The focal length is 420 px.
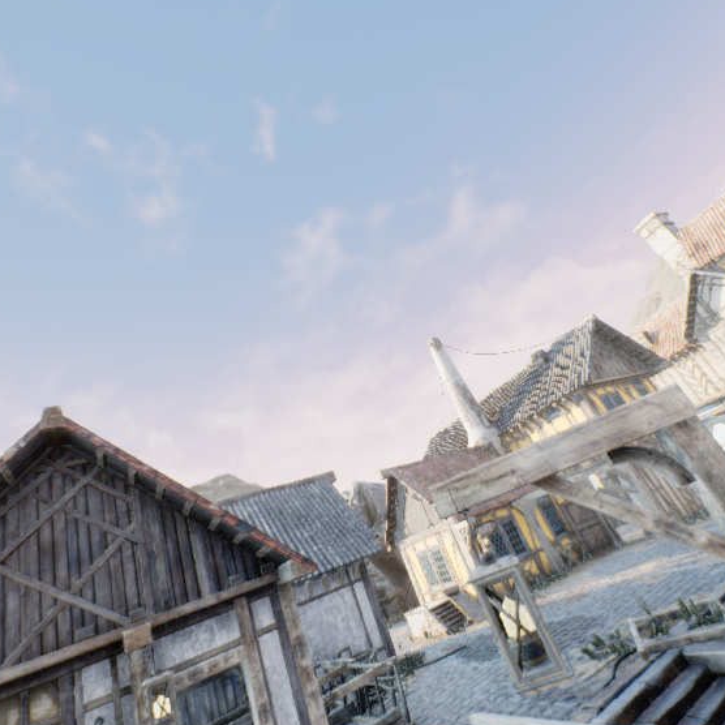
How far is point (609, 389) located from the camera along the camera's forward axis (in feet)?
61.6

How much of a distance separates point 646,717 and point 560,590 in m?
8.78

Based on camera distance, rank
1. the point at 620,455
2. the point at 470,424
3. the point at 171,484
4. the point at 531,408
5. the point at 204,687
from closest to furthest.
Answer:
the point at 620,455 → the point at 171,484 → the point at 204,687 → the point at 531,408 → the point at 470,424

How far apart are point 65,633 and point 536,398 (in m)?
18.6

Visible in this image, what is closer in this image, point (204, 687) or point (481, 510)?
point (204, 687)

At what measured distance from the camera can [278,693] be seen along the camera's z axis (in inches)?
227

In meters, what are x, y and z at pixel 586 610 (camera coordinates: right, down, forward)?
(5.41, 6.07, 10.41)

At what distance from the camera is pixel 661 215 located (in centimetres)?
2632

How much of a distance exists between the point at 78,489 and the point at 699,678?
9.24 meters

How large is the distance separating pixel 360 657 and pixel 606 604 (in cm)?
637

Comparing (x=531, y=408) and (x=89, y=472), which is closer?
(x=89, y=472)

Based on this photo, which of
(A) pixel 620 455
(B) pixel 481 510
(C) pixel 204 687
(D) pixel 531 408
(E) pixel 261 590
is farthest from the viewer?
(D) pixel 531 408

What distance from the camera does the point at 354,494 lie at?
25.0 m

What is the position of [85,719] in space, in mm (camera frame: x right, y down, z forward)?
(-3321, 4273, 4808)

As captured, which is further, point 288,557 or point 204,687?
point 204,687

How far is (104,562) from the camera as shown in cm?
548

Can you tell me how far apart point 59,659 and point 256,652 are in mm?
2430

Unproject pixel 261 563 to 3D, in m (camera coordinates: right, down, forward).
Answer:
(-1.57, 3.11, 6.33)

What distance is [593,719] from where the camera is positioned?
5.62 meters

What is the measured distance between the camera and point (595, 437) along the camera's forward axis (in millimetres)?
2425

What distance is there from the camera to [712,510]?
231 cm

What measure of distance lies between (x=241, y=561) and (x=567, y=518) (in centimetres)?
1545

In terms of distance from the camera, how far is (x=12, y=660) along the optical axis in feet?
15.1
